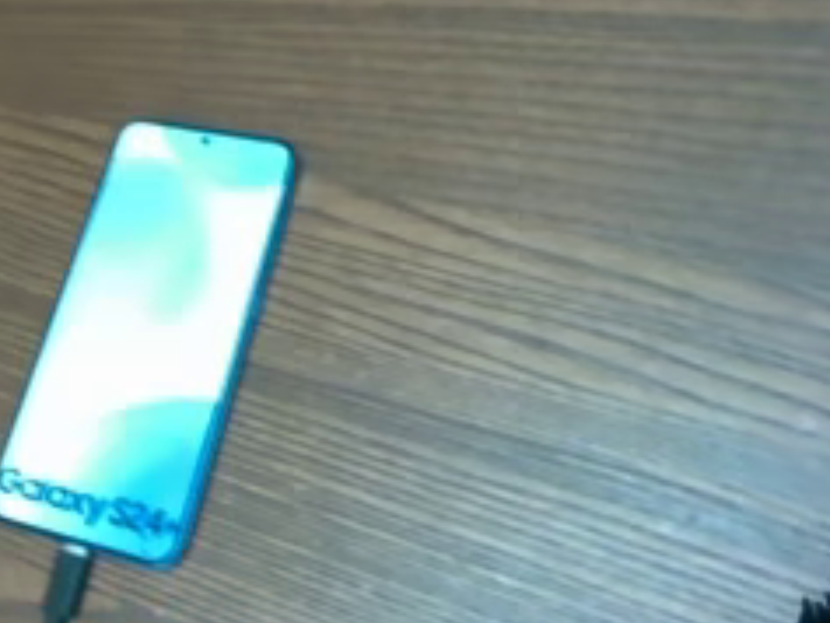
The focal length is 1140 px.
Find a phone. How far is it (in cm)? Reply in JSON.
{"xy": [134, 376], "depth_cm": 40.5}
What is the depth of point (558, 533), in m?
0.355
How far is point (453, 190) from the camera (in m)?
0.413
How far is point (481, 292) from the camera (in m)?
0.394
